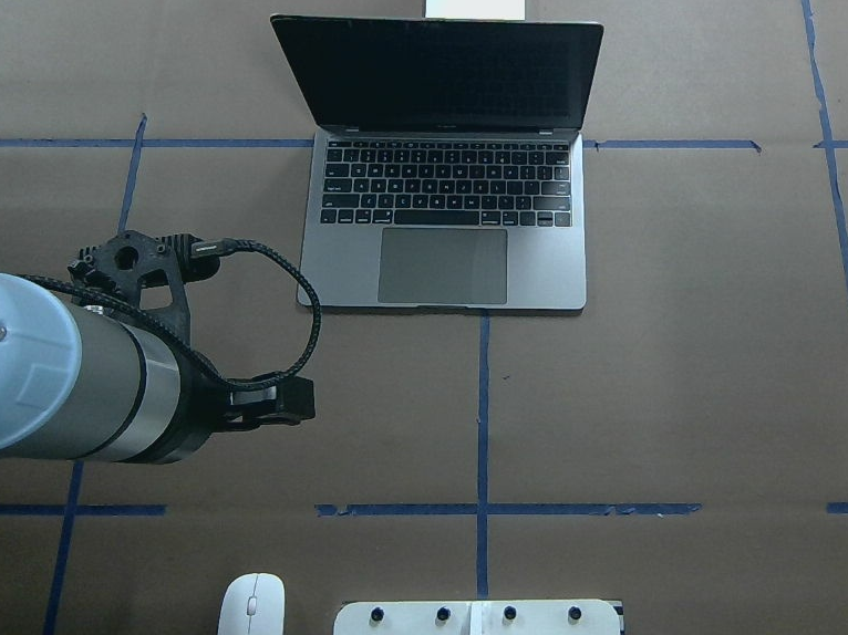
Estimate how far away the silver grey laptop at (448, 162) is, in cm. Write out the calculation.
Opposite edges: (311, 162), (585, 162)
Physical size ≈ 31.3 cm
Size in the image = 585 − 311 = 274 px
Focal length ≈ 770 px
Distance from the camera = focal length × physical size ÷ size in the image = 770 × 31.3 ÷ 274 = 88.0 cm
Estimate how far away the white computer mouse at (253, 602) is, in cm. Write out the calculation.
Opposite edges: (221, 602), (285, 602)
Physical size ≈ 5.6 cm
Size in the image = 285 − 221 = 64 px
Distance from the camera = focal length × physical size ÷ size in the image = 770 × 5.6 ÷ 64 = 67.4 cm
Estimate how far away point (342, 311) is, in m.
0.826
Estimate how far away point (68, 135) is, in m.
0.896
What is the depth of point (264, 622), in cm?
69.7
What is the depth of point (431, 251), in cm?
83.6
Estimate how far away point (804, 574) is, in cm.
73.7
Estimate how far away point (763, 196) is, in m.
0.881
